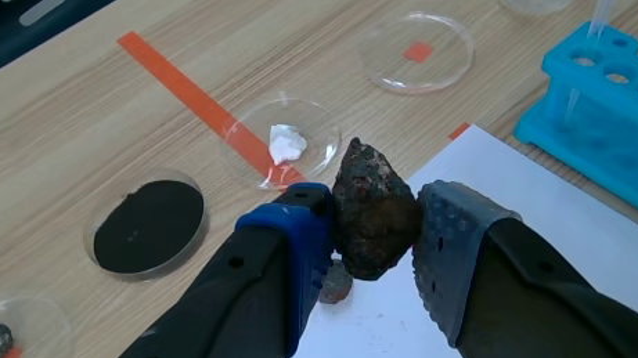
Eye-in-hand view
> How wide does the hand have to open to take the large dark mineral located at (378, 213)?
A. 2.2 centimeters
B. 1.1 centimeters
A
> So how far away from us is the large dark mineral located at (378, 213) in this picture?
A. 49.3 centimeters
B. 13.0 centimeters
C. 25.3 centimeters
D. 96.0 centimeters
B
